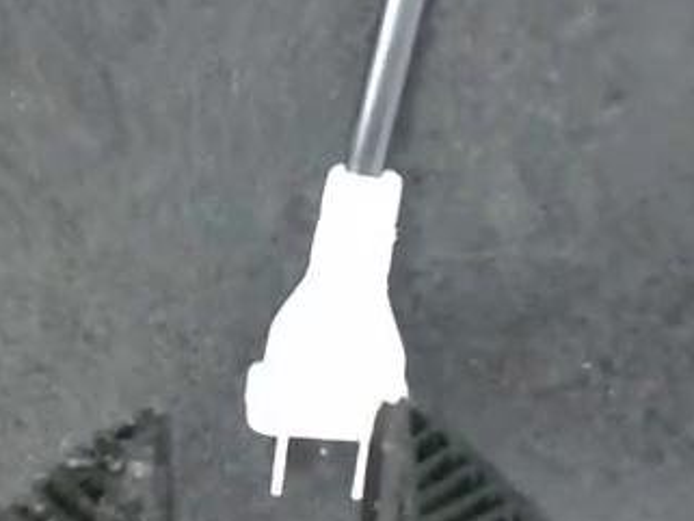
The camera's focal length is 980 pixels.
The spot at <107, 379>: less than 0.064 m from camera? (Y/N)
N
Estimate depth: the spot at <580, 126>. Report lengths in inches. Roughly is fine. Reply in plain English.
From where the picture was taken, the spot at <580, 126> is about 5 in away.
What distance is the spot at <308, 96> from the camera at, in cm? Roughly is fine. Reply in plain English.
Looking through the camera, the spot at <308, 96> is about 13 cm away.
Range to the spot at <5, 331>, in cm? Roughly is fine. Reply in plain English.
Seen from the camera, the spot at <5, 331> lies at a depth of 14 cm.
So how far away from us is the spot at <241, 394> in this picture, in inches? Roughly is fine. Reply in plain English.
In camera coordinates, the spot at <241, 394> has a depth of 6 in.
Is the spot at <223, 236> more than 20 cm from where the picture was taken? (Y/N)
N
